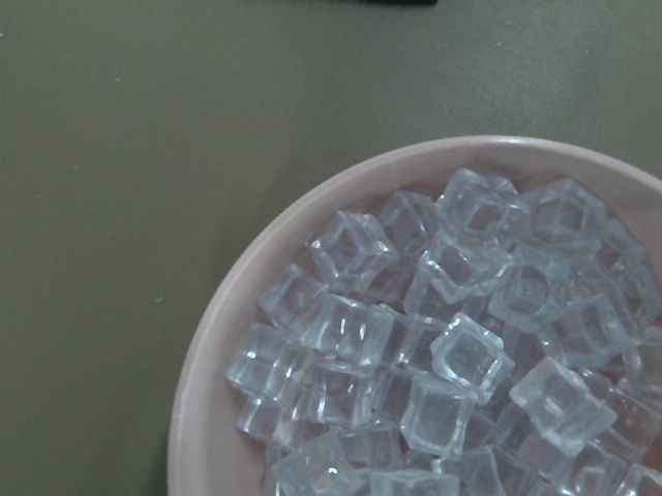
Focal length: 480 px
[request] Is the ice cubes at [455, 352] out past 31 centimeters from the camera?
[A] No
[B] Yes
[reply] A
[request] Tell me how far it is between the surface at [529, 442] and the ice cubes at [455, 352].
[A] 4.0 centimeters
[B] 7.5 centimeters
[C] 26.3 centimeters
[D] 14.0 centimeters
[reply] A
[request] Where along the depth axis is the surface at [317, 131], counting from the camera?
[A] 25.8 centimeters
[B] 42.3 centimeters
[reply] A
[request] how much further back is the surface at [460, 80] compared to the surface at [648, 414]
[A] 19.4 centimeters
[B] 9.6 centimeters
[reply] B
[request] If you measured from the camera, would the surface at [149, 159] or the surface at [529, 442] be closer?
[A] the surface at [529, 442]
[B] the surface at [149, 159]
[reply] A
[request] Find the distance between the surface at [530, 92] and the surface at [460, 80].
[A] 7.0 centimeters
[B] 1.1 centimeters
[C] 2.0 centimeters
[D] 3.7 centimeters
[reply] D
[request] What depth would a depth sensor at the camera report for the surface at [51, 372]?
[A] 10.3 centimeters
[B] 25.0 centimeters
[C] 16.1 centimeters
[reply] B
